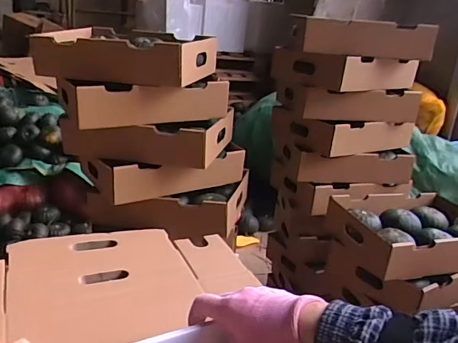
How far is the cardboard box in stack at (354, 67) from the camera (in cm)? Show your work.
Endpoints: (271, 66), (414, 79)
True span ≈ 39.8 cm
Span in the image = √((414 - 271)² + (79 - 66)²) = 144 px
Focal length ≈ 440 px
Distance from the camera = focal length · true span / span in the image = 440 · 39.8 / 144 = 121.6 cm
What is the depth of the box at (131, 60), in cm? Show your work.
Endpoints: (29, 48), (216, 65)
True span ≈ 42.4 cm
Span in the image = √((216 - 29)² + (65 - 48)²) = 188 px
Distance from the camera = focal length · true span / span in the image = 440 · 42.4 / 188 = 99.2 cm
